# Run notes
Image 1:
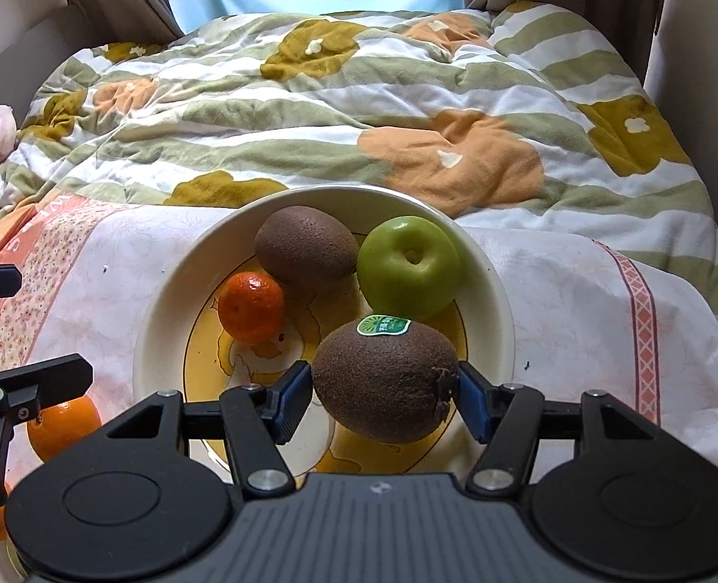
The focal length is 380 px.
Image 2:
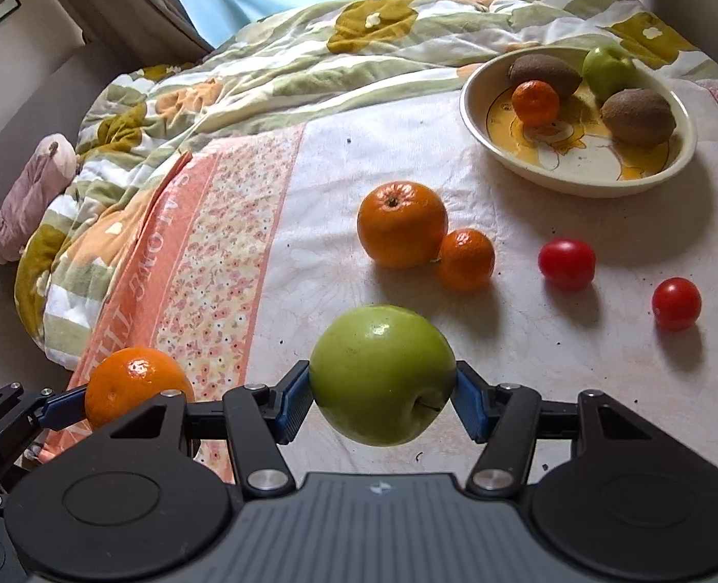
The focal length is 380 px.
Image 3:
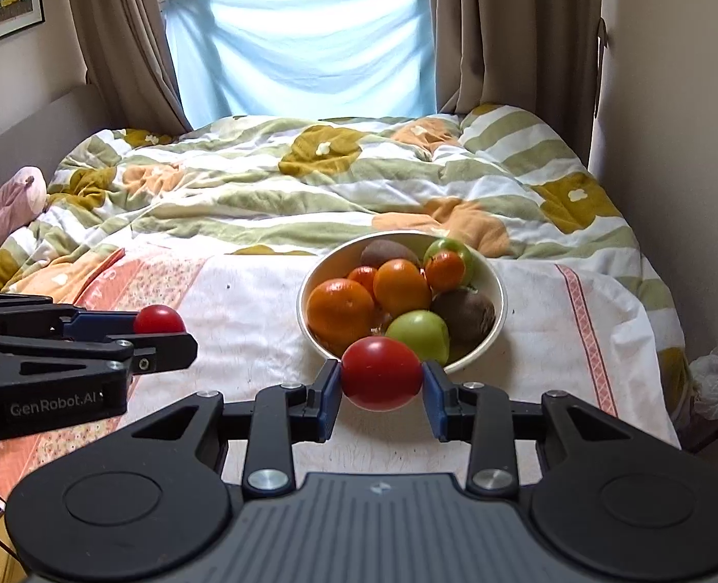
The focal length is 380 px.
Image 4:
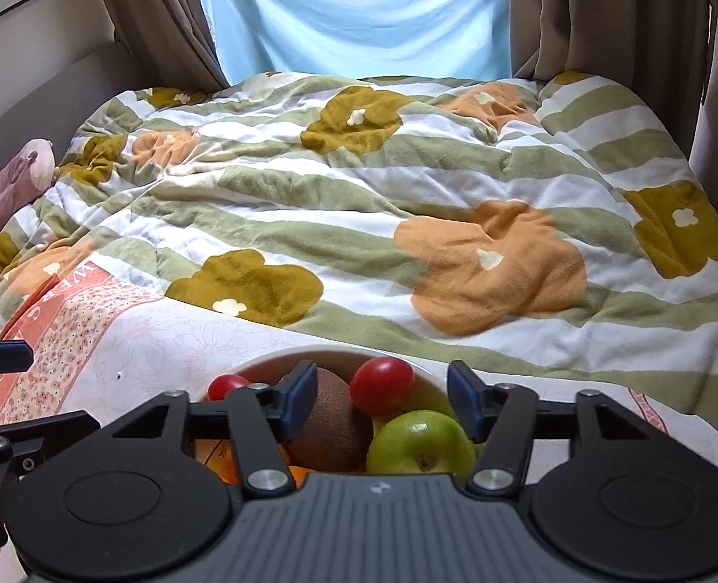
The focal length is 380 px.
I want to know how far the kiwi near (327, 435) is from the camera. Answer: Approximately 18.4 cm.
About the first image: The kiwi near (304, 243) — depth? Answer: Approximately 20.5 cm.
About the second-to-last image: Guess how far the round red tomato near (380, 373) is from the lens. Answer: Approximately 13.2 cm.
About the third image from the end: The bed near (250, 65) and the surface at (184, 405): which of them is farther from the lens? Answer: The bed near (250, 65).
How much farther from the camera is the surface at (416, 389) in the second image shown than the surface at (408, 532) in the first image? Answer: 6.6 cm.
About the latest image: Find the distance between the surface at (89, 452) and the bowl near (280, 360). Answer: Approximately 16.7 cm.
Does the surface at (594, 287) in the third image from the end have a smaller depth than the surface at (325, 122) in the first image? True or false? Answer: True.
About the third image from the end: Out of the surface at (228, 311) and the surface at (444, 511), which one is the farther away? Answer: The surface at (228, 311).
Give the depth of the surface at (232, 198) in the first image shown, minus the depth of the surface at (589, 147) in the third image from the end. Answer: 31.8 cm.
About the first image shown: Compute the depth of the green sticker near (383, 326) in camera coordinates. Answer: Approximately 13.1 cm.
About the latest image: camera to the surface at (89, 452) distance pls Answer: Approximately 5.6 cm.
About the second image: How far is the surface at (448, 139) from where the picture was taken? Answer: Approximately 30.7 cm.
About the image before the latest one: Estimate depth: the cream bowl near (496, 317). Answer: Approximately 33.3 cm.
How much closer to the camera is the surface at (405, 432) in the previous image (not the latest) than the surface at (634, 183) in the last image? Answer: 28.5 cm.
